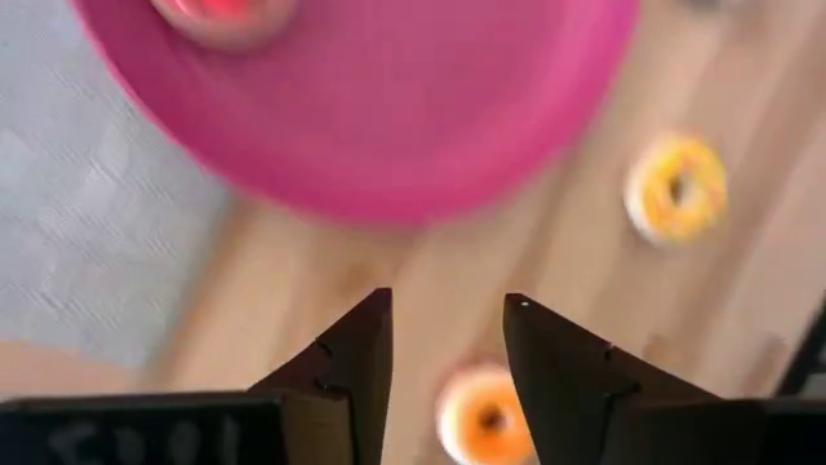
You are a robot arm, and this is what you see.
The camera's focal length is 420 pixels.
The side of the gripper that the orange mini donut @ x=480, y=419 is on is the right.
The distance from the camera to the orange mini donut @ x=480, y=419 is 20.7 centimetres.
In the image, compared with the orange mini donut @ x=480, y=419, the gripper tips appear higher.
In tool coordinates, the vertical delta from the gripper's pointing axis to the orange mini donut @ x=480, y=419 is 10.0 centimetres down.
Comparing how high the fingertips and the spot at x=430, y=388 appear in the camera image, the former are higher.
